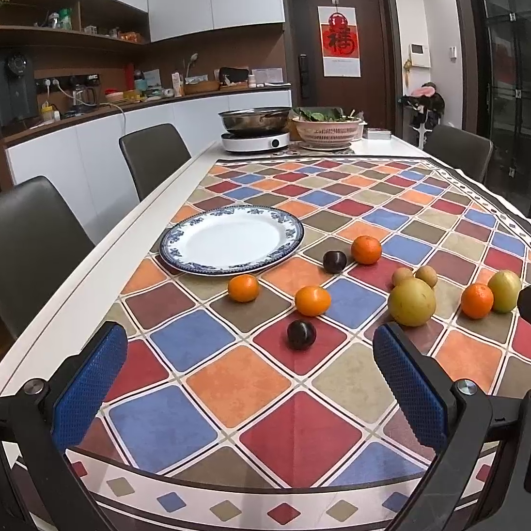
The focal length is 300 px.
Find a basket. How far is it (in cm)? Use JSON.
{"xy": [321, 134], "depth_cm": 91.8}
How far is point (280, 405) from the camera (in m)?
0.210
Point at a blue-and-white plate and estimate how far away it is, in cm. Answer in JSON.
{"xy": [233, 239], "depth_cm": 45.7}
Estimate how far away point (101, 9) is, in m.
1.301
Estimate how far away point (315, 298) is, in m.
0.287
